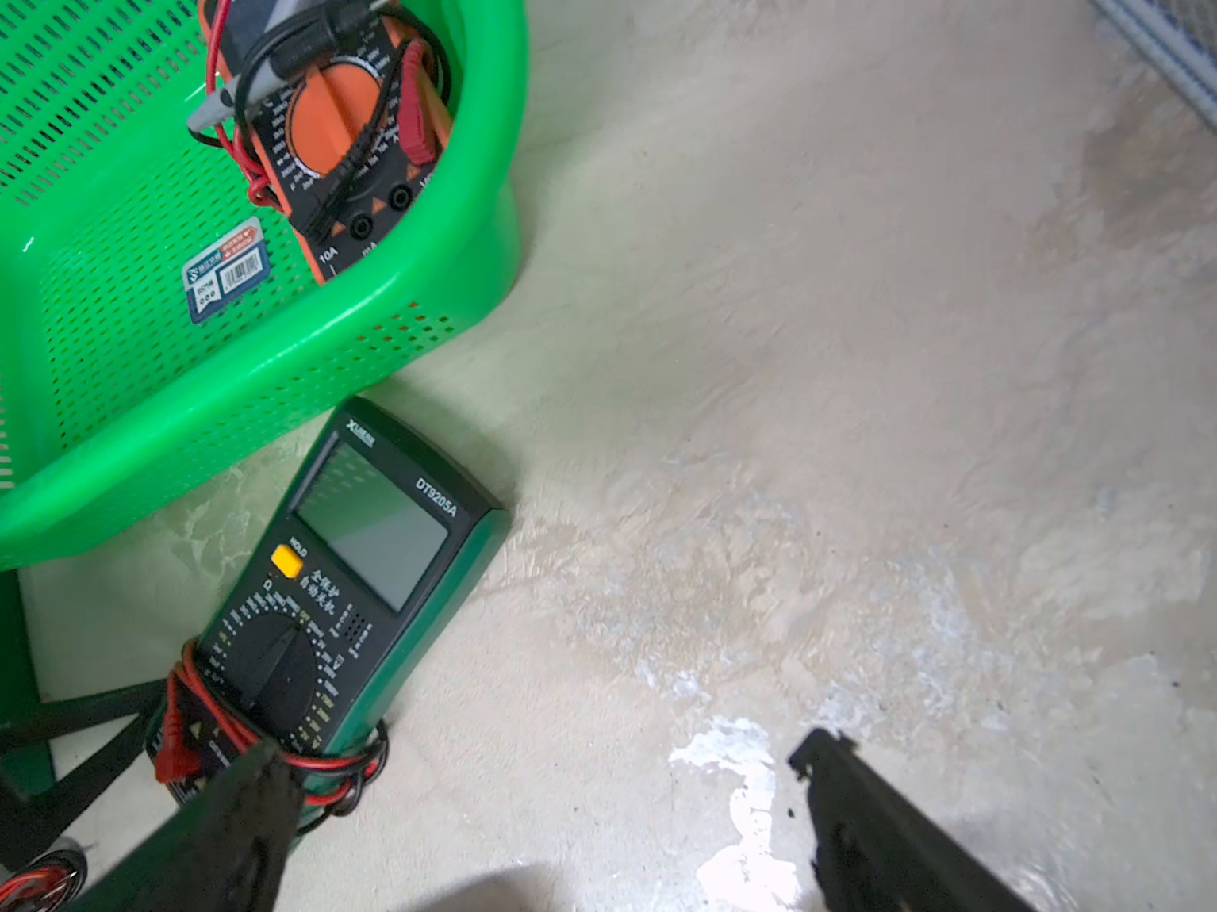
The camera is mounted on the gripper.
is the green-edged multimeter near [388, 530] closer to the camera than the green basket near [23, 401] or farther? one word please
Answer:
Closer
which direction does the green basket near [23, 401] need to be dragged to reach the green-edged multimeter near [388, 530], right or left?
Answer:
Right
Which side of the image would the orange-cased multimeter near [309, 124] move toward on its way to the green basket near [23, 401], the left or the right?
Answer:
Left
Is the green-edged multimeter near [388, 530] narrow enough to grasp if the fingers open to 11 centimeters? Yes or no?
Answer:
Yes
